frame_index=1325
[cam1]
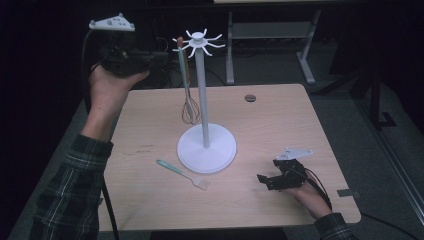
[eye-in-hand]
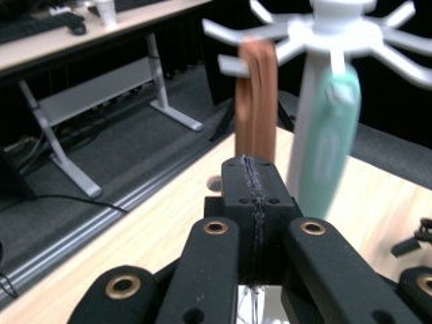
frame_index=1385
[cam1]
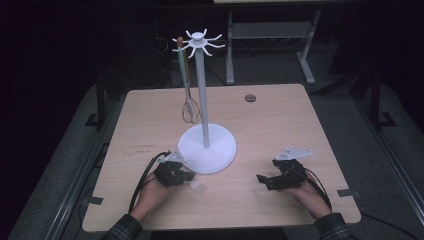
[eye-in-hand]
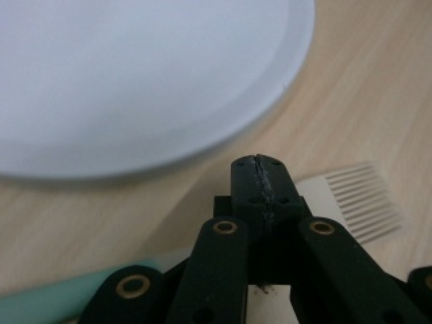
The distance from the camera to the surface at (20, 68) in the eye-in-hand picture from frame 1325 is 3 feet.
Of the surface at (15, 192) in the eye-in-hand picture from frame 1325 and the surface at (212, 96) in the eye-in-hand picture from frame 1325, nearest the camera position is the surface at (15, 192) in the eye-in-hand picture from frame 1325.
